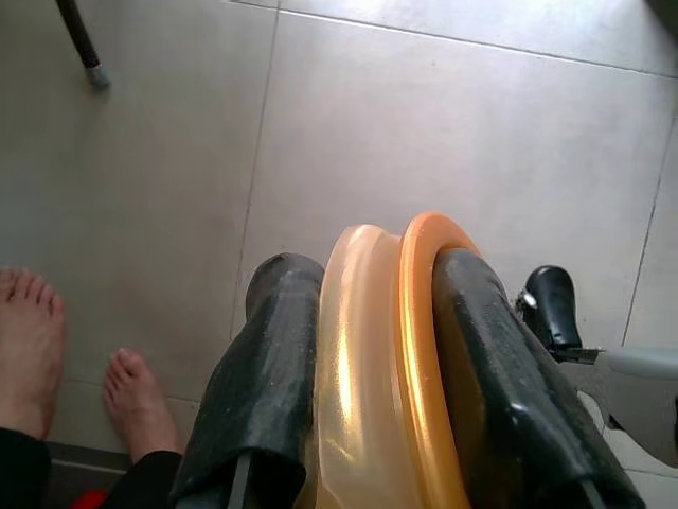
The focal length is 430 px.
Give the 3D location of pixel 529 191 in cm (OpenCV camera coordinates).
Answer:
(27.7, -8.9, 64.6)

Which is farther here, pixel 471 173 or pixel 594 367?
pixel 471 173

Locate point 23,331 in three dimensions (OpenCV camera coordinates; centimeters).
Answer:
(-40.7, 10.2, 53.8)

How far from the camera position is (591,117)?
25.23 inches

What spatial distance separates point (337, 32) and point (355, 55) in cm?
4.3

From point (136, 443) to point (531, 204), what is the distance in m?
0.687

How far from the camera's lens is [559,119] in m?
0.640

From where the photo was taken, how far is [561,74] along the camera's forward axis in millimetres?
637

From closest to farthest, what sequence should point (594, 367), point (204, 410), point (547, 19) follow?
1. point (204, 410)
2. point (594, 367)
3. point (547, 19)

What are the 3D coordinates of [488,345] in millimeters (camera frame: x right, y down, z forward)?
(20, 13, 61)

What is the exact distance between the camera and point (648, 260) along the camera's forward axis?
65.6cm

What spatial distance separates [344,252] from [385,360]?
26 millimetres

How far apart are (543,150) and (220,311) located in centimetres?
54.4

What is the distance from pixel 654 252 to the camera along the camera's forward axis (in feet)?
2.150

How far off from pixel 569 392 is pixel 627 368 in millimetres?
383

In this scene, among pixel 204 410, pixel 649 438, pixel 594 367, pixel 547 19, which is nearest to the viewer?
pixel 204 410

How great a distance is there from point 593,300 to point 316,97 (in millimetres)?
525

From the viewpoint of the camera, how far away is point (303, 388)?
60 mm

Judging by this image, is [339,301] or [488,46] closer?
[339,301]

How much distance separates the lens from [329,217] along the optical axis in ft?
2.126

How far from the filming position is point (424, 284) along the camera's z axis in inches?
3.05

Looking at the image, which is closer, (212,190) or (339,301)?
(339,301)

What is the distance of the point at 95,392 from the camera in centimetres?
67.0
